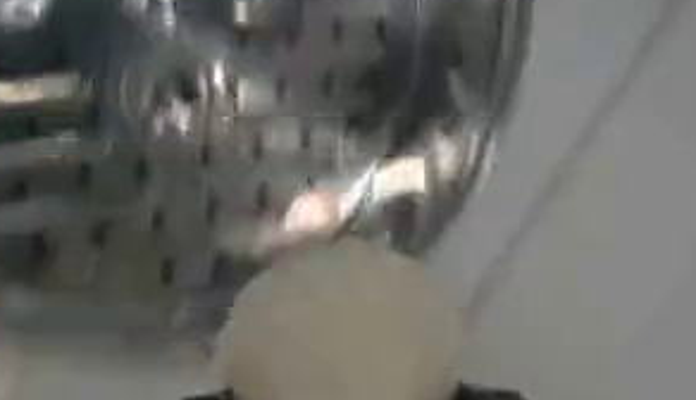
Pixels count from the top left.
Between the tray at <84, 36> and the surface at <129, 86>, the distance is 2.6cm.
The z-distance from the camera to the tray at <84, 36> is 30.7cm.
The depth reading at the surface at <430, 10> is 36.1cm.
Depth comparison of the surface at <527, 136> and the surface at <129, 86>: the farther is the surface at <527, 136>.
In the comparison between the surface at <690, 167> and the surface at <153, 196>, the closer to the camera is the surface at <153, 196>.
